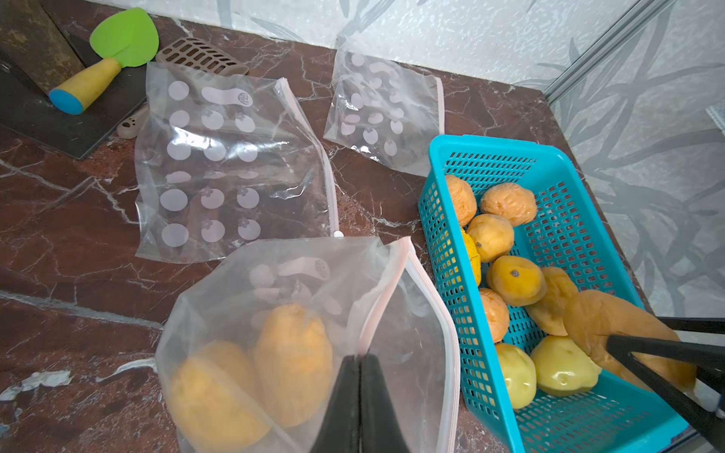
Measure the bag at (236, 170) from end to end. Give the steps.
Physical size ~ 23.4 cm
Opposite edges: (235, 75), (237, 248)
Size in the image = sqrt((237 - 235)**2 + (248 - 75)**2) = 173 px
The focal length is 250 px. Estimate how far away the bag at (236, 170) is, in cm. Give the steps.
Depth = focal length * physical size / size in the image = 250 * 23.4 / 173 = 33.8 cm
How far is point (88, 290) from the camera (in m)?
0.25
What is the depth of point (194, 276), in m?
0.28
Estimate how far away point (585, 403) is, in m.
0.31
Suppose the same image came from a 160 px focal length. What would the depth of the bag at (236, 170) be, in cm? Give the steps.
Depth = focal length * physical size / size in the image = 160 * 23.4 / 173 = 21.6 cm
